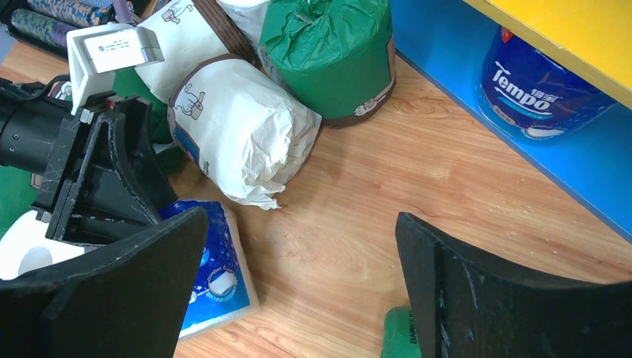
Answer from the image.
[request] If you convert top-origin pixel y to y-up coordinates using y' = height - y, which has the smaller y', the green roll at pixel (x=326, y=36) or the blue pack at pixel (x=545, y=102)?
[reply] the blue pack
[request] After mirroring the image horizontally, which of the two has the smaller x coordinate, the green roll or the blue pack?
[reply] the blue pack
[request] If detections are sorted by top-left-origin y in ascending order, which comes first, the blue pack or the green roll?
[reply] the green roll
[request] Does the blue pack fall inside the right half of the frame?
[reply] yes
